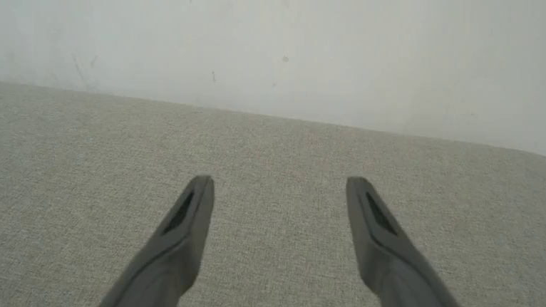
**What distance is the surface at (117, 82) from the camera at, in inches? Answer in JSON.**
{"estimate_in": 25.8}

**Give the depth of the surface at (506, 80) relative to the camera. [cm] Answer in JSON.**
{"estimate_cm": 51.9}

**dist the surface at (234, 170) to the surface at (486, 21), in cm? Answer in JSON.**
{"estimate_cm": 41.2}

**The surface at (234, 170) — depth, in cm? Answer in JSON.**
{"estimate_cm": 36.0}

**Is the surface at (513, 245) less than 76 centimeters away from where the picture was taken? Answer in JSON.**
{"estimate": true}

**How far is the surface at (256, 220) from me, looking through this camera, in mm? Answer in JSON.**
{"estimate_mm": 305}

